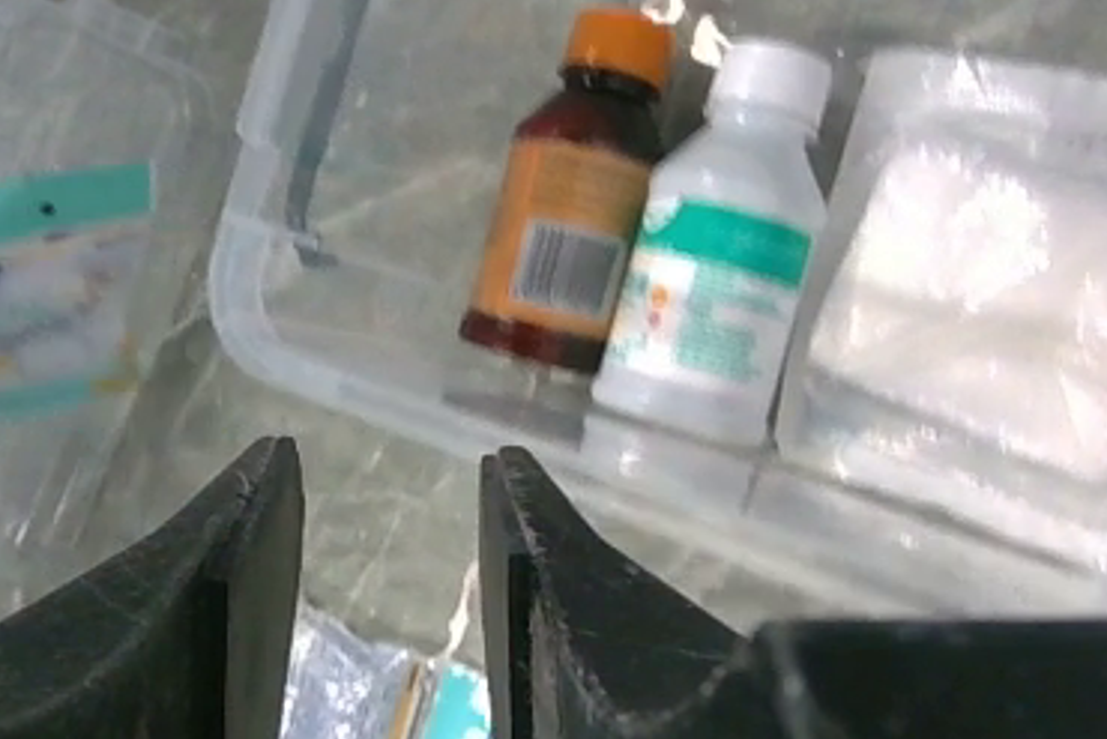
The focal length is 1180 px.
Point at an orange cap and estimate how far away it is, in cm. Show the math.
Location: (614, 40)
Endpoints: (573, 31), (668, 56)
Size in pixels = sqrt((668 - 573)**2 + (56 - 31)**2) = 98 px
Actual size ~ 2.7 cm
Depth = focal length * actual size / size in pixels = 1180 * 2.7 / 98 = 32.5 cm
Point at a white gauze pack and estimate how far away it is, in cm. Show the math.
Location: (1048, 228)
Endpoints: (939, 509), (1096, 76)
Size in pixels = sqrt((1096 - 939)**2 + (509 - 76)**2) = 461 px
Actual size ~ 11.1 cm
Depth = focal length * actual size / size in pixels = 1180 * 11.1 / 461 = 28.4 cm
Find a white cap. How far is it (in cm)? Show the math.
Location: (761, 76)
Endpoints: (717, 74), (826, 90)
Size in pixels = sqrt((826 - 717)**2 + (90 - 74)**2) = 110 px
Actual size ~ 2.7 cm
Depth = focal length * actual size / size in pixels = 1180 * 2.7 / 110 = 29.0 cm
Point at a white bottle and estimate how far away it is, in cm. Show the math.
Location: (734, 204)
Endpoints: (675, 427), (784, 44)
Size in pixels = sqrt((784 - 675)**2 + (427 - 44)**2) = 398 px
Actual size ~ 9.9 cm
Depth = focal length * actual size / size in pixels = 1180 * 9.9 / 398 = 29.4 cm
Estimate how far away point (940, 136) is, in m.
0.294
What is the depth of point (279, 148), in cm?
27.0
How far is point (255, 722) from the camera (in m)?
0.113
